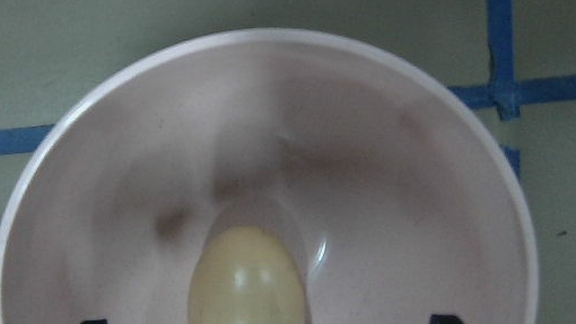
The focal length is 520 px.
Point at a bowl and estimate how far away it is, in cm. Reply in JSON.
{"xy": [310, 137], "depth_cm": 19.6}
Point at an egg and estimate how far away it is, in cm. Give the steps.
Position in the image: (245, 311)
Endpoints: (188, 310), (305, 310)
Size in pixels = 305 - 188 = 117 px
Actual size ≈ 4.2 cm
Depth = focal length × actual size / size in pixels = 520 × 4.2 / 117 = 18.7 cm
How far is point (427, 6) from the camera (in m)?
0.20
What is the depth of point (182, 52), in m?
0.14
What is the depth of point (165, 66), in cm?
14.6
